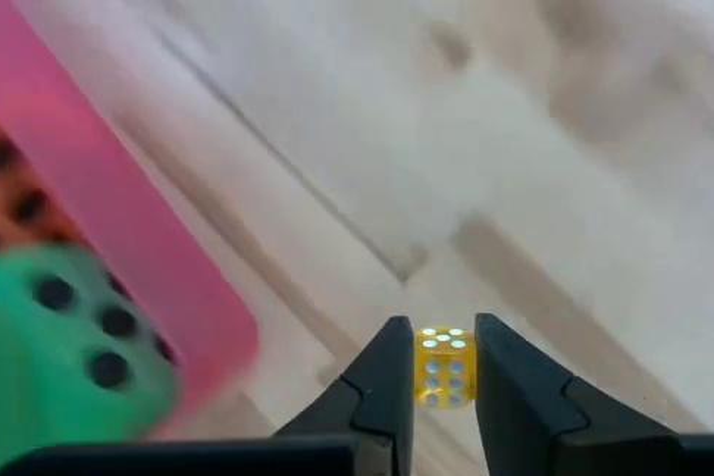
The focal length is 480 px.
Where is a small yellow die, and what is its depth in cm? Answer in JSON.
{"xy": [444, 365], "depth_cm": 10.0}
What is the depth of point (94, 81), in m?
0.227
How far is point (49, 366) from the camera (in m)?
0.141
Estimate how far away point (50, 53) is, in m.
0.231
